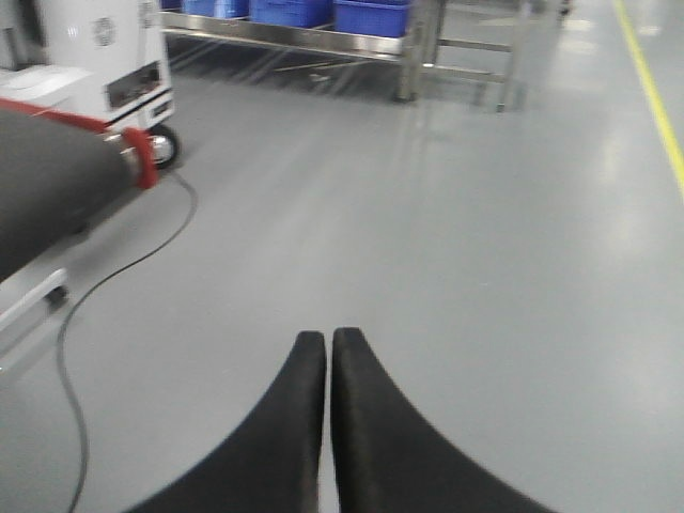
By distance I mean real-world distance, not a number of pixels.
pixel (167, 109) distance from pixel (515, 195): 1.5 m
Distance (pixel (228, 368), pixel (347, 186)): 1.0 m
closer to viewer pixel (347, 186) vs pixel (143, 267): Pixel (143, 267)
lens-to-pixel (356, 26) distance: 2.7 m
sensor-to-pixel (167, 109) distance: 2.2 m
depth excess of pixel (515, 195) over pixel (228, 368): 0.7 m
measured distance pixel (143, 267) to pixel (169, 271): 0.1 m
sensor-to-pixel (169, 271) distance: 1.7 m
